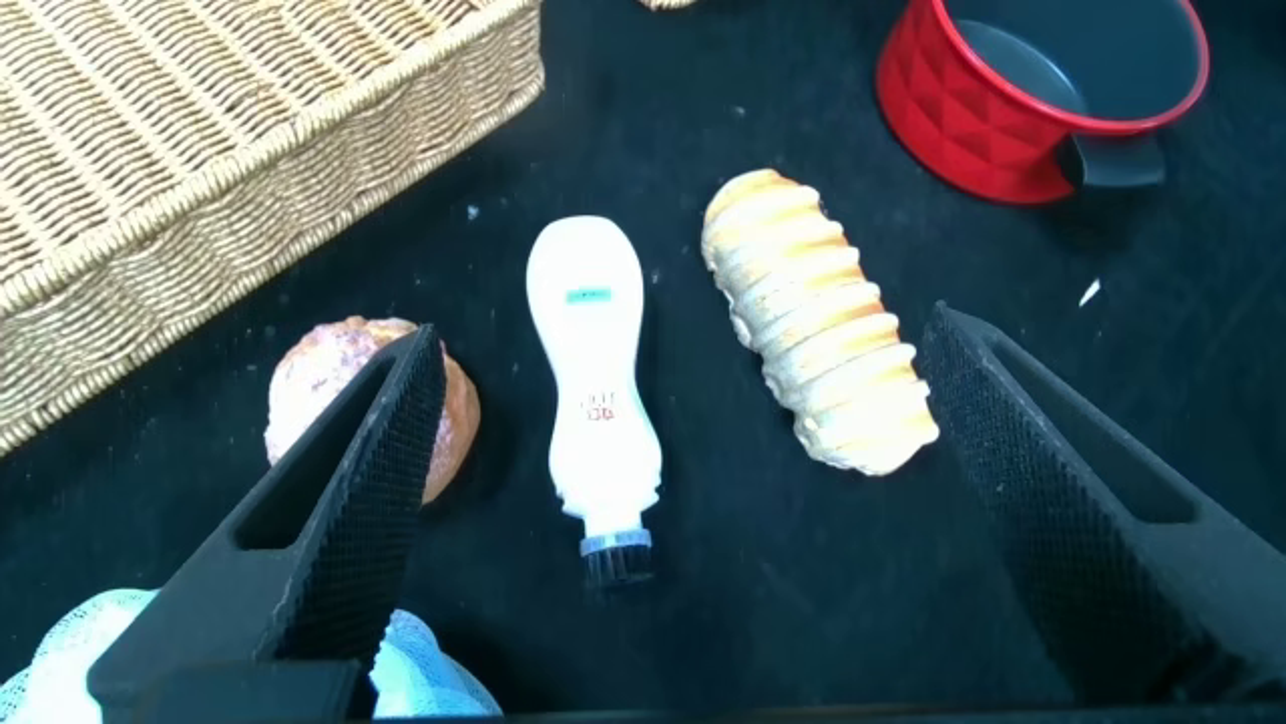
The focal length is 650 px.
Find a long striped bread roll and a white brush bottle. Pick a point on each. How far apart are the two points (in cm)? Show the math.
Long striped bread roll: at (814, 322), depth ≈ 26.9 cm
White brush bottle: at (583, 264), depth ≈ 26.6 cm
Gap in the image plane ≈ 9.8 cm
Depth gap = 26.9 − 26.6 = 0.3 cm
Straight-line distance = √(gap in the image plane² + depth gap²) = √(9.8² + 0.3²) = 9.8 cm
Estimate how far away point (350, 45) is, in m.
0.253
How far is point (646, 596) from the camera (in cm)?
25.2
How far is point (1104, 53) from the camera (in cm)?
36.3
